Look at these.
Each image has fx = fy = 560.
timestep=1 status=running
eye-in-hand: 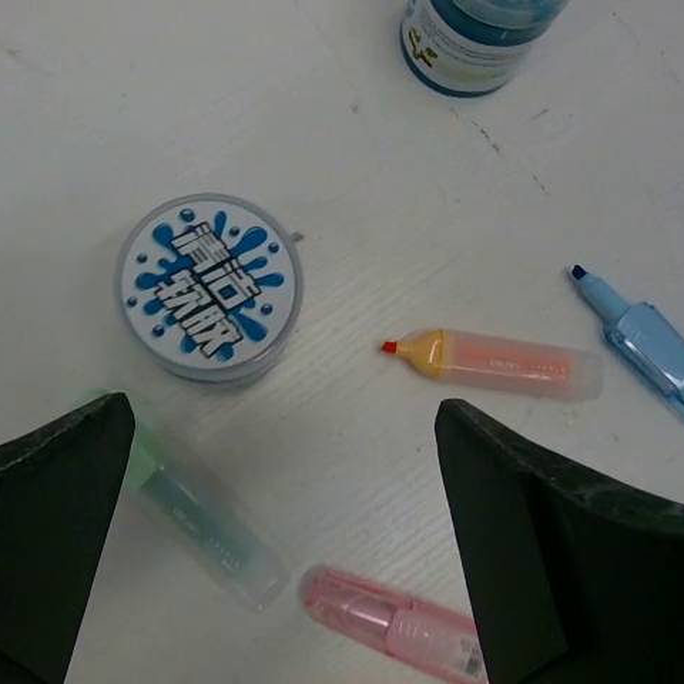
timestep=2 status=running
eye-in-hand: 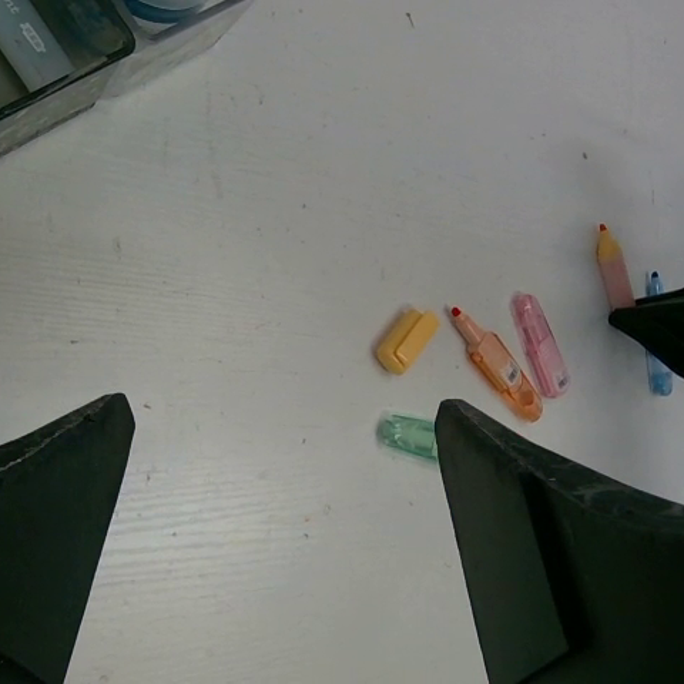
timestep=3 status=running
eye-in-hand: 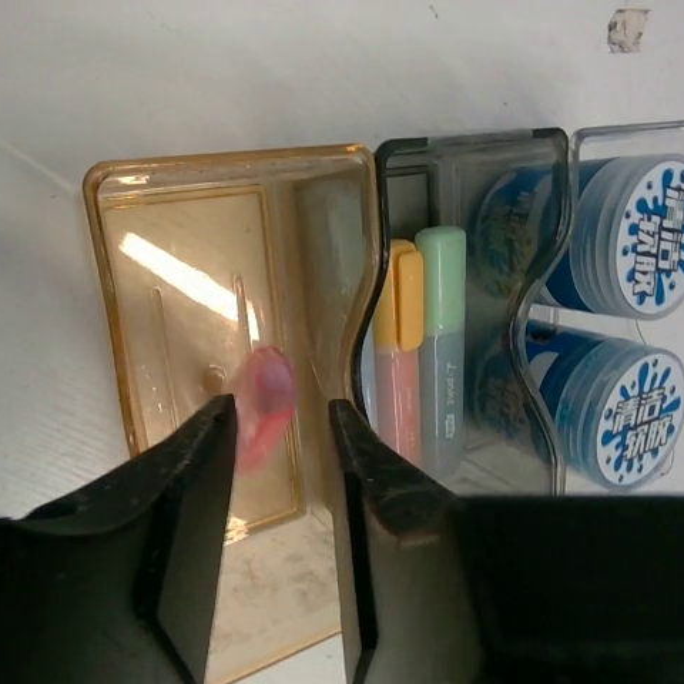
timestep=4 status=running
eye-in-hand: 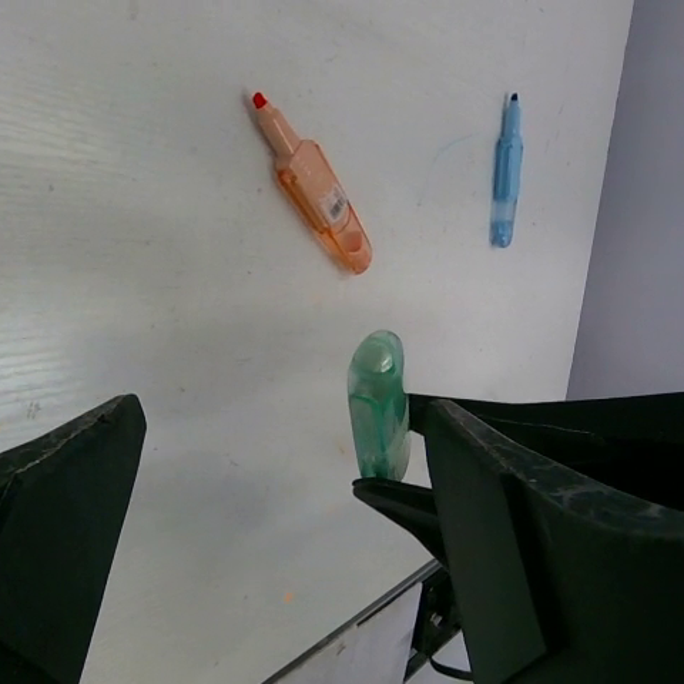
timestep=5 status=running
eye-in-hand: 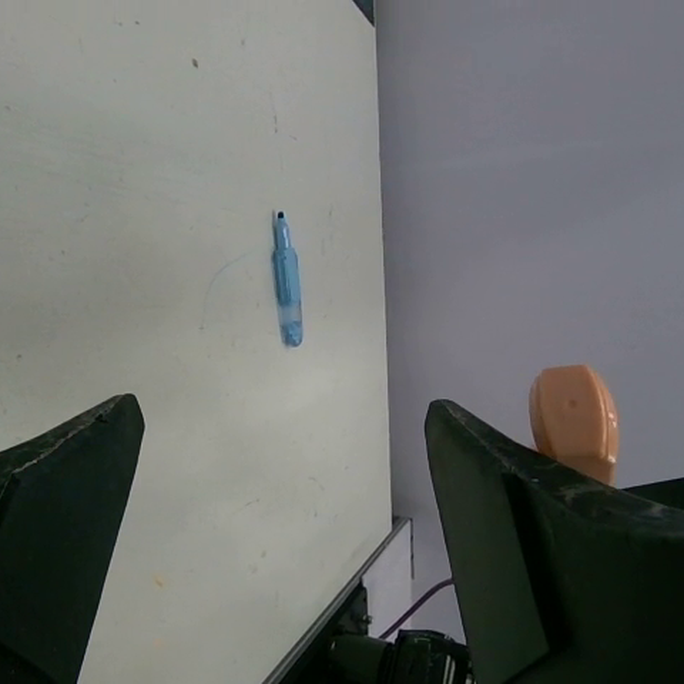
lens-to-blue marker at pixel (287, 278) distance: 47.5 centimetres.
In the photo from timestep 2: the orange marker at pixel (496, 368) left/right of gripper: Right.
